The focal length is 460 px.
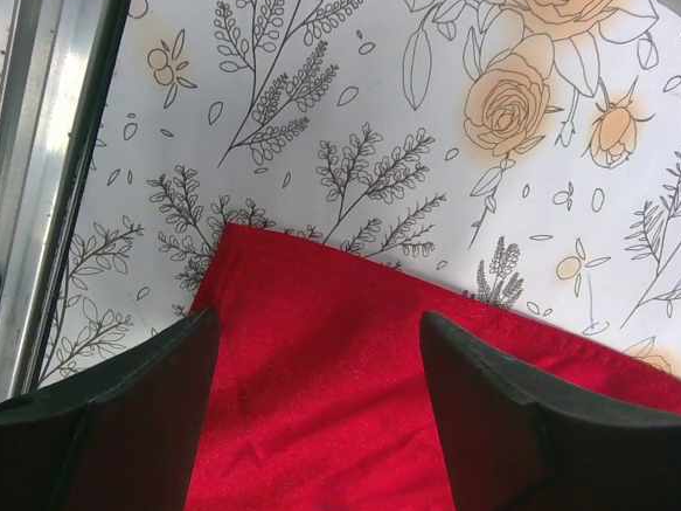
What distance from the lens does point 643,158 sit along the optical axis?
6.06 inches

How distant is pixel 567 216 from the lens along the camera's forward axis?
0.158 m

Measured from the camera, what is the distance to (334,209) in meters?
0.142

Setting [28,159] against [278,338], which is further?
[278,338]

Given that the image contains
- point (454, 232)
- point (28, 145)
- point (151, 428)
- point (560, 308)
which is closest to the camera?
point (151, 428)

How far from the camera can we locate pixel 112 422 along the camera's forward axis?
0.074 m

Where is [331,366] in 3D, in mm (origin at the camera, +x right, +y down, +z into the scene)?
(-3, 40, 163)

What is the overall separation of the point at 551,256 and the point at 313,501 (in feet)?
0.448

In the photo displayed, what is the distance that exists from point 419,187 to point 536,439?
0.090m

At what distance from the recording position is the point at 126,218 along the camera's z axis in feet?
0.431

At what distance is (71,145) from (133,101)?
23 mm

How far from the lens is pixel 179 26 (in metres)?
0.114

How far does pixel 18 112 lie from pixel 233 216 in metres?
0.063

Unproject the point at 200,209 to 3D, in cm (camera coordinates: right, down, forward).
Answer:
(-4.1, -1.3, 13.4)

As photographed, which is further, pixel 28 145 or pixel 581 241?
pixel 581 241

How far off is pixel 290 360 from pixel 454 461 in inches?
2.68

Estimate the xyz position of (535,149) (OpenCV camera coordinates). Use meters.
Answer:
(0.061, -0.033, 0.146)

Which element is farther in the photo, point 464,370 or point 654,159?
point 654,159

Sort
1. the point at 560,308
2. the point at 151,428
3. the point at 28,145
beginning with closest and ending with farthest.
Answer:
1. the point at 151,428
2. the point at 28,145
3. the point at 560,308

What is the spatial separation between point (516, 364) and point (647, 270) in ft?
0.360

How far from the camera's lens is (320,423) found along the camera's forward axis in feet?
0.568

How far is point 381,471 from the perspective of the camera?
0.190 metres

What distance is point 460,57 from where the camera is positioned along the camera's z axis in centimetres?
13.0
